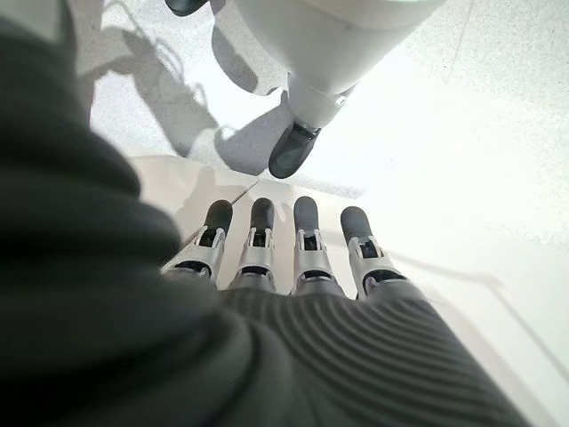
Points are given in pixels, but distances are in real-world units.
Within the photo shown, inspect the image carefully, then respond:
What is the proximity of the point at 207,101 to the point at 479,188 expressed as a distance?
54.9cm

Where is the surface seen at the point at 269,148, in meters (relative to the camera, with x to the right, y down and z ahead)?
(0.017, -0.133, 0.517)

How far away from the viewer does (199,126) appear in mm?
527

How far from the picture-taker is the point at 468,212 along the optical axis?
0.514 meters

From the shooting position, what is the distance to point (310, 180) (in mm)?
543

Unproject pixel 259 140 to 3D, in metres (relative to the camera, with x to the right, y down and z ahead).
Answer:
(-0.004, -0.147, 0.518)

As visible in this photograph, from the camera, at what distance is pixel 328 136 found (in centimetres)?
52.3

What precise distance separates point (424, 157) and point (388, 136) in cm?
8.0

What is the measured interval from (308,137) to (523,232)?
457mm

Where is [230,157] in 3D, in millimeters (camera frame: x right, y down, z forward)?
(-61, -117, 529)

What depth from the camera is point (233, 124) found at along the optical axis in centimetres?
51.9

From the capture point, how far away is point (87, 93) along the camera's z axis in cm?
54.8

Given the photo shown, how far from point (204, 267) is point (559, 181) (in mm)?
701

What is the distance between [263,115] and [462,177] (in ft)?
1.307

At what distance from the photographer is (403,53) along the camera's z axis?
479 mm

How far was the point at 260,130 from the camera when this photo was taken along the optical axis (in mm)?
515

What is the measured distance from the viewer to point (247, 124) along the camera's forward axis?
51.6cm

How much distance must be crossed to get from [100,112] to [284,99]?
37.7 cm
